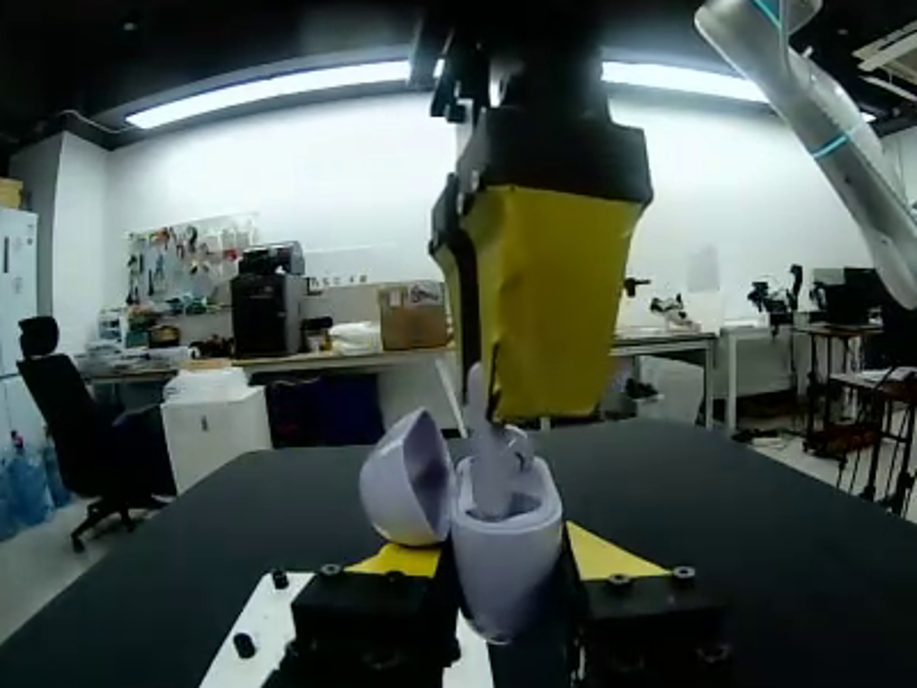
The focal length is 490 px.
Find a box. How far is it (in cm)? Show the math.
Pixel: (413, 308)
Opposite edges: (410, 283), (416, 347)
Span in the image = sqrt((416 - 410)**2 + (347 - 283)**2) = 64 px
Actual span ~ 33.0 cm
Distance = focal length * actual span / span in the image = 490 * 33.0 / 64 = 252.7 cm
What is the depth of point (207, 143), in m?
2.84
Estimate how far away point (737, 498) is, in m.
0.41
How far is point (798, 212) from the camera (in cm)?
331.6
